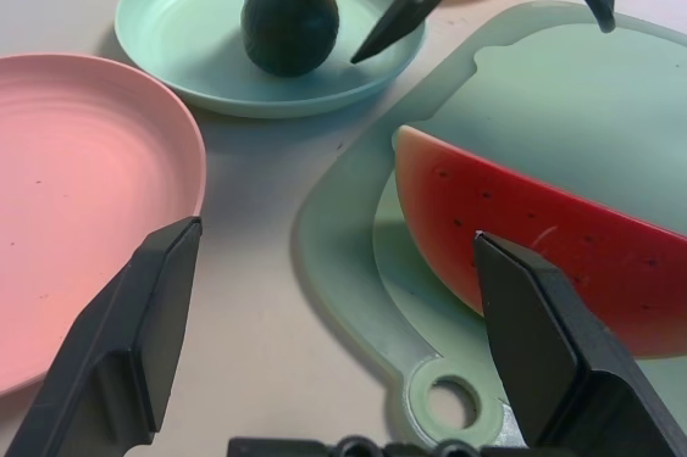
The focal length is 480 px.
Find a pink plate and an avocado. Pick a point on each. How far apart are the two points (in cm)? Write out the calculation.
Pink plate: pixel (49, 160), depth ≈ 26.5 cm
Avocado: pixel (291, 10), depth ≈ 27.2 cm
Difference in the image plane ≈ 15.9 cm
Depth difference = 27.2 − 26.5 = 0.7 cm
Distance = √(difference in the image plane² + depth difference²) = √(15.9² + 0.7²) = 15.9 cm
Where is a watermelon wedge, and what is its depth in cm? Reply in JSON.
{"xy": [624, 263], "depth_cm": 15.4}
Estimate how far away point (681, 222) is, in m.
0.238
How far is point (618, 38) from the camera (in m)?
0.335
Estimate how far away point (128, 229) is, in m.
0.237
